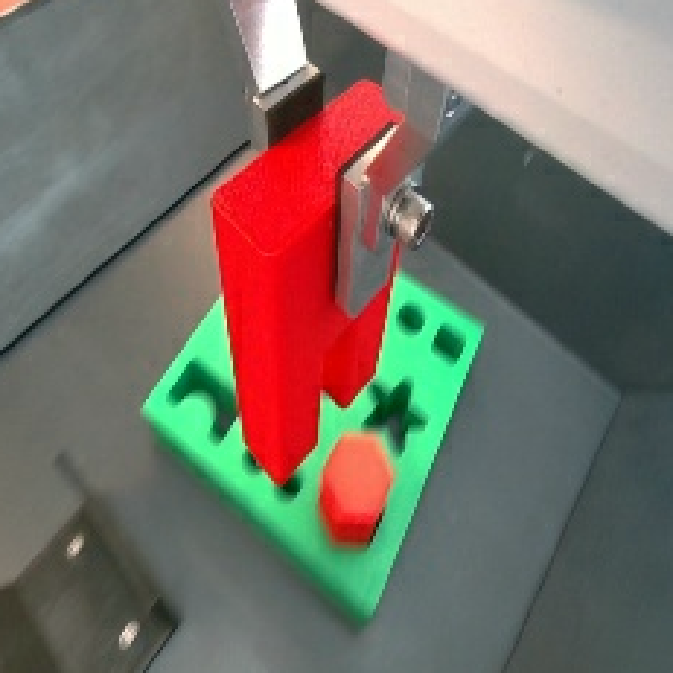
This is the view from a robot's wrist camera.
Query: The green board and the short red hexagonal peg: which of them is farther from the lens?
[A] the green board
[B] the short red hexagonal peg
Result: [A]
Query: Would you say the short red hexagonal peg is wider than 3.6 centimeters?
[A] No
[B] Yes
Result: [B]
